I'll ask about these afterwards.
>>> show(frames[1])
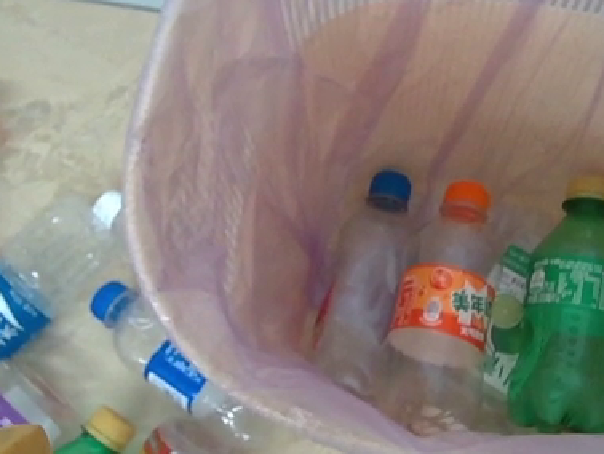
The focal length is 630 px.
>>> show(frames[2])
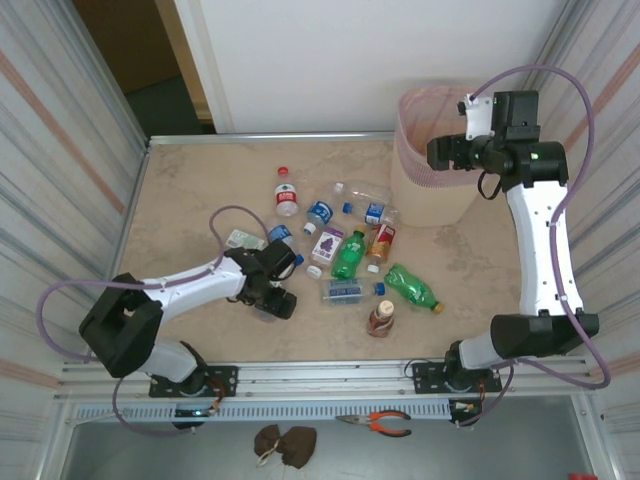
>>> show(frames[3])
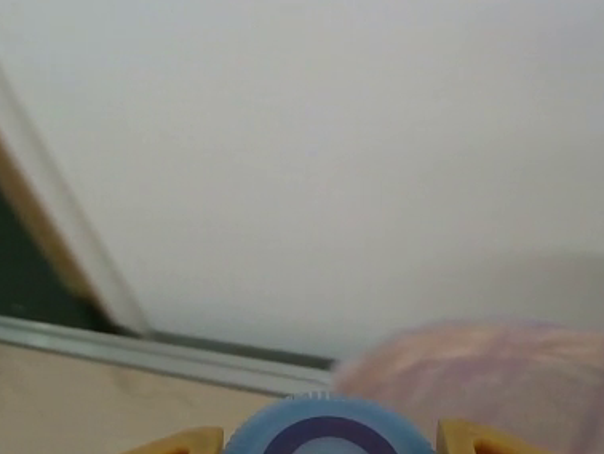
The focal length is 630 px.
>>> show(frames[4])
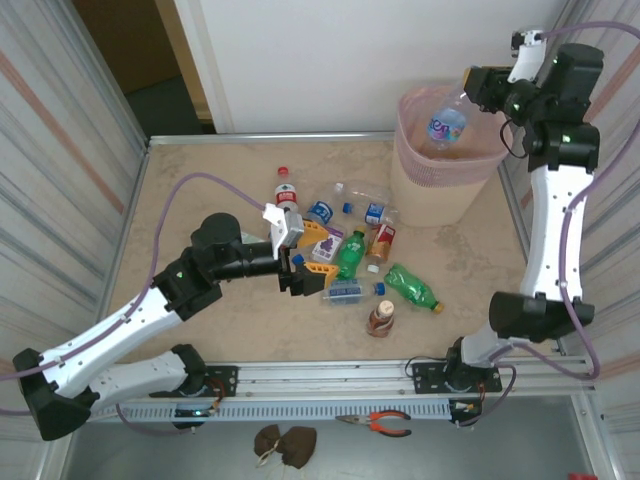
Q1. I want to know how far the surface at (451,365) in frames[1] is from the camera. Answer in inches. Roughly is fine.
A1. 14

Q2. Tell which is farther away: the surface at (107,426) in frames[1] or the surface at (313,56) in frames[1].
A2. surface at (107,426) in frames[1]

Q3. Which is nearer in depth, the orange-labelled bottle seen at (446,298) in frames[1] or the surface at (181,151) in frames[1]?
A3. surface at (181,151) in frames[1]

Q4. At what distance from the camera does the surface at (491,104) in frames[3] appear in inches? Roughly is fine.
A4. 20

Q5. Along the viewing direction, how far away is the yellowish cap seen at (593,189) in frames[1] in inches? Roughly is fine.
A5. 15

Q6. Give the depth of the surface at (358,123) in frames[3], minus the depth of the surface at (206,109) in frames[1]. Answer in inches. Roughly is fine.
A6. 13

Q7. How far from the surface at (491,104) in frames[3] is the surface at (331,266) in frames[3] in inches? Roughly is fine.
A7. 11

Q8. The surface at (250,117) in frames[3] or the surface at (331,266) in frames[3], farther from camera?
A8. surface at (331,266) in frames[3]

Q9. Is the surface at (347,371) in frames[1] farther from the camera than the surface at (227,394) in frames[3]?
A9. no

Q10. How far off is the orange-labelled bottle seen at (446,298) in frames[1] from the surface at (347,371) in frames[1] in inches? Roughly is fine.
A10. 3

